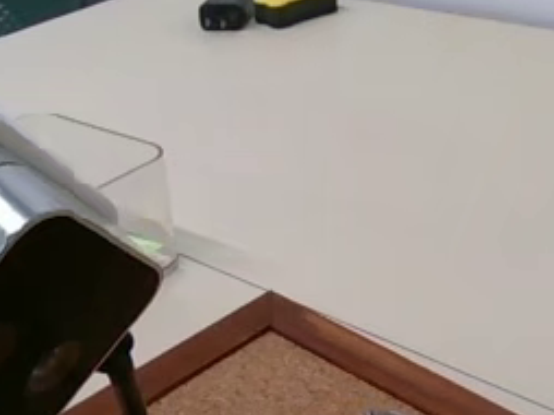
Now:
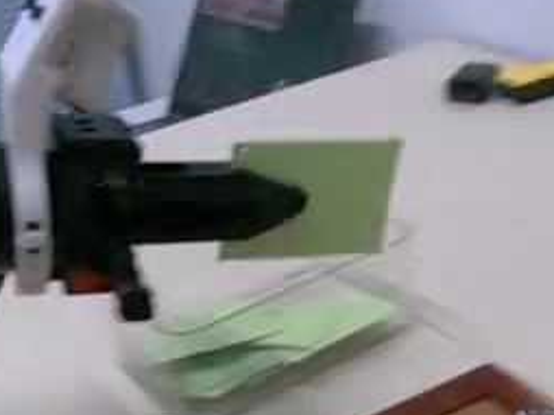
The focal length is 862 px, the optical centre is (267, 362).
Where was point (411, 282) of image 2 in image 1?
[170, 216]
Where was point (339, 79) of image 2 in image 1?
[82, 15]
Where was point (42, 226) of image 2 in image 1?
moved
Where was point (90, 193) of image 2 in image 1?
moved
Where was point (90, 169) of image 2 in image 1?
moved
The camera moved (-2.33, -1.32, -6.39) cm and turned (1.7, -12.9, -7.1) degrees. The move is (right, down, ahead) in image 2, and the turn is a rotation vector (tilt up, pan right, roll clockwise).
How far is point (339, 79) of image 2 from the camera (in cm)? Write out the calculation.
Same point in image 1: (82, 15)
Lens distortion: small
With the camera's turn undone = (82, 15) rotated by (-1.7, 12.9, 7.1) degrees = (321, 42)
Disparity in y = 42 - 79 = -37 px
Pixels from centre = 42 - 362 = -320 px
Depth = (focal length * move down - pixels from centre * move ahead) / disparity = (862 * (-1.32) - (-320) * (-6.39)) / (-37) = (-1137.84 - 2044.8) / (-37) = -3182.64 / (-37) = 86.0 cm
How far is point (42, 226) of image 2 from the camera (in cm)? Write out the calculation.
Same point in image 1: it moved, so can't triangulate
Depth: about 31.3 cm
